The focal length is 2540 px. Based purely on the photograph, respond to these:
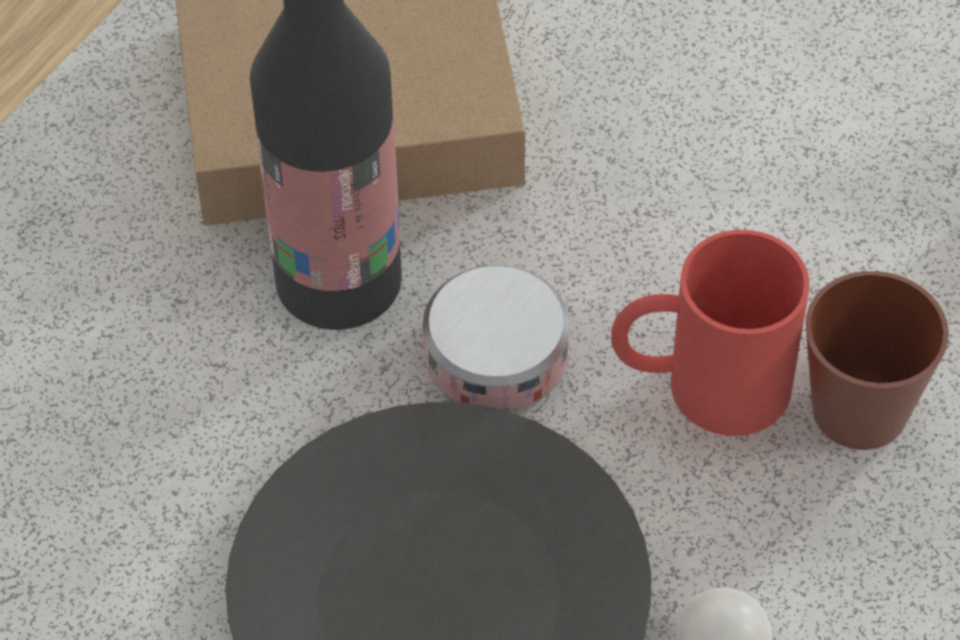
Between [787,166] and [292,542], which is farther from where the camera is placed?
[787,166]

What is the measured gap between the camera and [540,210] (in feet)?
5.073

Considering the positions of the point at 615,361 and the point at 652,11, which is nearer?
the point at 615,361

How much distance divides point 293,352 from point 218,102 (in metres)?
0.163

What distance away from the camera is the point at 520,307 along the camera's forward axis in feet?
4.796

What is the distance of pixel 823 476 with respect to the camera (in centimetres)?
143.6

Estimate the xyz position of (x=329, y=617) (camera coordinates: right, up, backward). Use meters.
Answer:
(-0.082, -0.162, -1.382)

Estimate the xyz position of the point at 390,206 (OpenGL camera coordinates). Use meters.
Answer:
(-0.051, 0.064, -1.435)

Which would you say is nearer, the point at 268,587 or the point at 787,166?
the point at 268,587

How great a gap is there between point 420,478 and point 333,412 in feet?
0.233

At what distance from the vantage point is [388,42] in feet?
5.104

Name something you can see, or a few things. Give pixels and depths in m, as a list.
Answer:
- cup (872, 348): 1.458 m
- mug (717, 356): 1.392 m

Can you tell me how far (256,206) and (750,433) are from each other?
329 millimetres

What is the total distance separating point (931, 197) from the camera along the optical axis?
61.01 inches

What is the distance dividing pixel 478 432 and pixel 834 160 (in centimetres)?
30.3

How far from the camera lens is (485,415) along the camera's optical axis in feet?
4.717

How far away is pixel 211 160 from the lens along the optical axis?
1.504 metres

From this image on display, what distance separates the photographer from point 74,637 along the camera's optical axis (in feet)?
4.531
